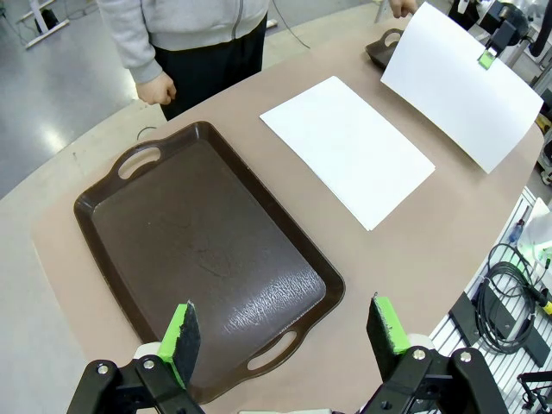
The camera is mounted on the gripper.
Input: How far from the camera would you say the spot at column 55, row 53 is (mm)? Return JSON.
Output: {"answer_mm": 1844}
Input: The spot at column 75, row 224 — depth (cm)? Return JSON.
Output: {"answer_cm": 46.9}
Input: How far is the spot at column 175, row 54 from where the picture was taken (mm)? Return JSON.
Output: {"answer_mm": 640}
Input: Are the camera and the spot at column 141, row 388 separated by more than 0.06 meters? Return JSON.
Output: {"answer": true}
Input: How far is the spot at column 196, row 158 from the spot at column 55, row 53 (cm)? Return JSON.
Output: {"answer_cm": 242.5}
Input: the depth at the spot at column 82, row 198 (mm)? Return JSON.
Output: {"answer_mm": 463}
